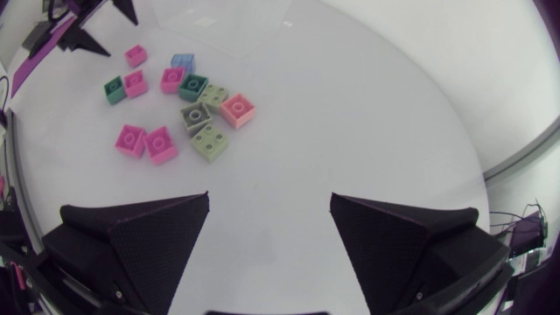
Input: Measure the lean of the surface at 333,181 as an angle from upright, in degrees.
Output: 90 deg
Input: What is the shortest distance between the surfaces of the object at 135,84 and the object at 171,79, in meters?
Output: 0.02 m
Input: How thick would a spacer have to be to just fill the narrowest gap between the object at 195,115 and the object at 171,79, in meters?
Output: 0.04 m
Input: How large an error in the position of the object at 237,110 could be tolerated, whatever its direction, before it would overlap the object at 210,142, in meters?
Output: 0.02 m
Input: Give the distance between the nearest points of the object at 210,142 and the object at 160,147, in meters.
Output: 0.02 m
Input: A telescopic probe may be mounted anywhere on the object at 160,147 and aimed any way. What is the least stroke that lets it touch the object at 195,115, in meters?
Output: 0.02 m
